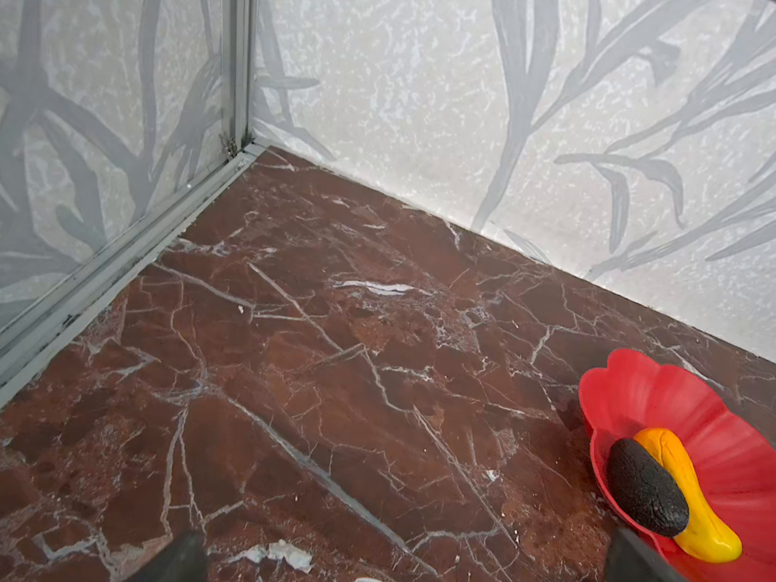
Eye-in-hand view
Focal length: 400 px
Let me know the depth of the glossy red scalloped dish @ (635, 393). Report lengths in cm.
46.9 cm
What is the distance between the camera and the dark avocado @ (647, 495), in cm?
35.1 cm
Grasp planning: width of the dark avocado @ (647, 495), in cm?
5.0 cm
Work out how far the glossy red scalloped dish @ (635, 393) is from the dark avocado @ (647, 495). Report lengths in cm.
14.6 cm
